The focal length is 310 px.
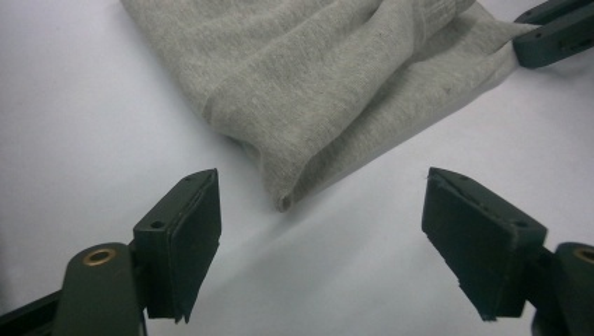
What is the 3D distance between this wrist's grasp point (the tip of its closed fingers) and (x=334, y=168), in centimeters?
3.7

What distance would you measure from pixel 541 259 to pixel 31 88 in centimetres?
25.7

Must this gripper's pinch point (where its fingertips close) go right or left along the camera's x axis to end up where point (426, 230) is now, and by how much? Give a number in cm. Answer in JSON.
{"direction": "right", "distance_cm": 3.3}

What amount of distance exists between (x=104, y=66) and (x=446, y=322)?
235 mm

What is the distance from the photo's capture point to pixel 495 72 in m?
0.179

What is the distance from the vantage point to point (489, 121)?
166mm

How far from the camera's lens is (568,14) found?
16.2cm

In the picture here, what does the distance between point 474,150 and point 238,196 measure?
122mm

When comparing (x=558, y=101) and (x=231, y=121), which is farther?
(x=558, y=101)

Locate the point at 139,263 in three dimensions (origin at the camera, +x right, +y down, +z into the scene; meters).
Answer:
(-0.035, 0.021, 0.067)

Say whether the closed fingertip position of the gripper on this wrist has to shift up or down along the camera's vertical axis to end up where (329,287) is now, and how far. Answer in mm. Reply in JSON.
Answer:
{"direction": "down", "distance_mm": 41}

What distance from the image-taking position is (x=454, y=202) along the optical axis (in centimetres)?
8.3

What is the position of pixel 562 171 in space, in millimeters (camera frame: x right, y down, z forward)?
(131, 2, 149)

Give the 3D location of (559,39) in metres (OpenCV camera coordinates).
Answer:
(0.142, -0.070, 0.164)

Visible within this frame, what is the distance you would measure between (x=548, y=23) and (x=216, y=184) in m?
0.214

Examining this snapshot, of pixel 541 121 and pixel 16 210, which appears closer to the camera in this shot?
pixel 16 210

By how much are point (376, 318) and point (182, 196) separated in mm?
87

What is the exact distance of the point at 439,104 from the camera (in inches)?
6.62

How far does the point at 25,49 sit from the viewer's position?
20.5 cm

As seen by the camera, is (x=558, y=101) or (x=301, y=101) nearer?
(x=301, y=101)

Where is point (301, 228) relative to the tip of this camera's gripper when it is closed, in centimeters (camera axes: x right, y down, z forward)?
(-0.7, 2.0, 2.3)

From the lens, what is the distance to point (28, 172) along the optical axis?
0.154 metres

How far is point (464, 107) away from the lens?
0.171 meters

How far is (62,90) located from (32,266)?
11.0 cm

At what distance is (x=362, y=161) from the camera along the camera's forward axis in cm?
15.4
